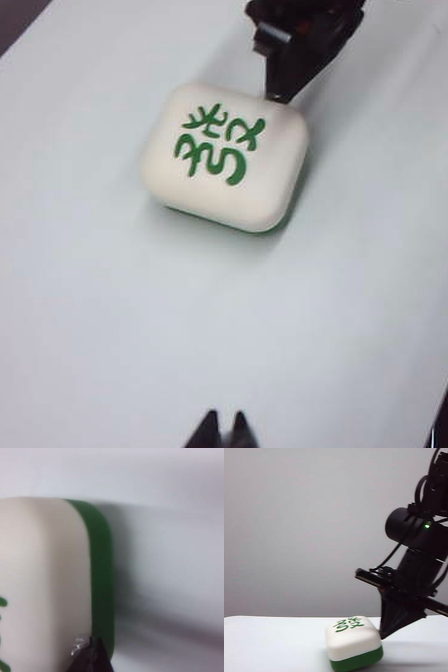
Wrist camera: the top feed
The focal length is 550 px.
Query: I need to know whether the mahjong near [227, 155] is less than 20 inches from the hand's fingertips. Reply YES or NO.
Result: YES
